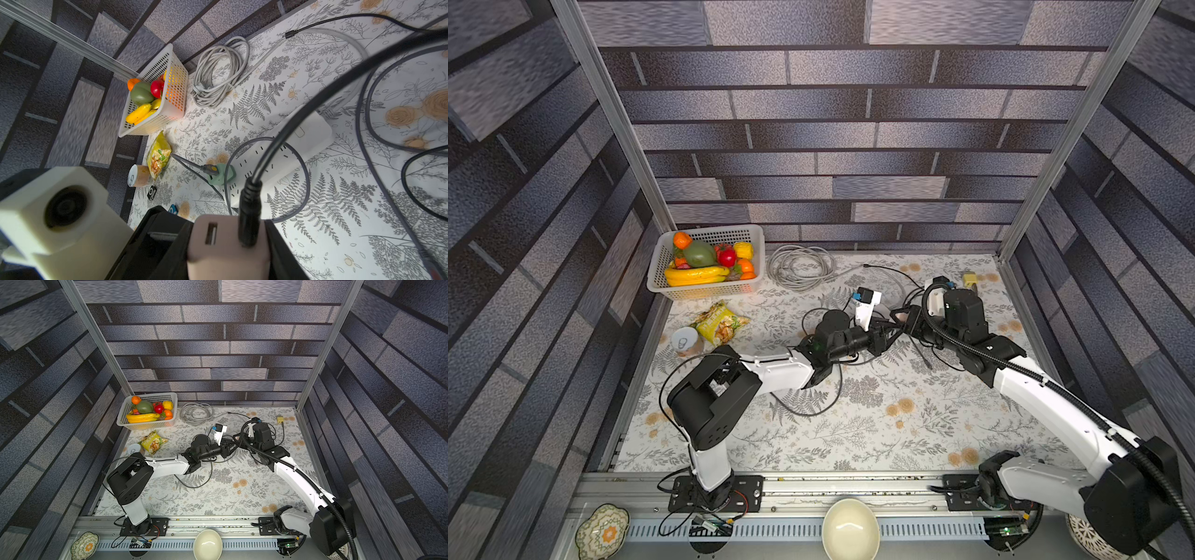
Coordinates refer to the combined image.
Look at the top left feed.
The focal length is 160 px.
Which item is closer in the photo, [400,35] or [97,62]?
[400,35]

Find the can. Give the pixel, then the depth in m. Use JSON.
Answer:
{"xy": [139, 175], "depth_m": 0.552}

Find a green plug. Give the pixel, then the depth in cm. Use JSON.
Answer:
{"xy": [221, 169], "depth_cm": 29.2}

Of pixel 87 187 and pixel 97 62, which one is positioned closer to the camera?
pixel 87 187

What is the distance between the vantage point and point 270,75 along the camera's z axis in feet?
1.22

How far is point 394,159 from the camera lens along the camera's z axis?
0.677 ft

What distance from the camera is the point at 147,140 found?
28.01 inches

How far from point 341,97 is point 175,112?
0.45 m

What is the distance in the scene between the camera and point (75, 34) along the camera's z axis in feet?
1.88

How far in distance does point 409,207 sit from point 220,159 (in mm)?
321

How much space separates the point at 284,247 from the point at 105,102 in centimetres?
81.9

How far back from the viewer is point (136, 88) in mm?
609

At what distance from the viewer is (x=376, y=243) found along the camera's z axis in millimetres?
199

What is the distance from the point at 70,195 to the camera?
86 millimetres

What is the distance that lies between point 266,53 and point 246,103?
13.0 cm

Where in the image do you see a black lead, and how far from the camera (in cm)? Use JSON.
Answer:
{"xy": [250, 212], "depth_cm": 6.9}

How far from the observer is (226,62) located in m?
0.49

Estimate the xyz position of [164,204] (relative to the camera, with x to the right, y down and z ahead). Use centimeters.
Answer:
(-19.9, 19.1, 50.6)

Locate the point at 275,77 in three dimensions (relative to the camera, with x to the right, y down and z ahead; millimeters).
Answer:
(113, -136, 361)

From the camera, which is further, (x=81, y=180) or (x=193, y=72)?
(x=193, y=72)
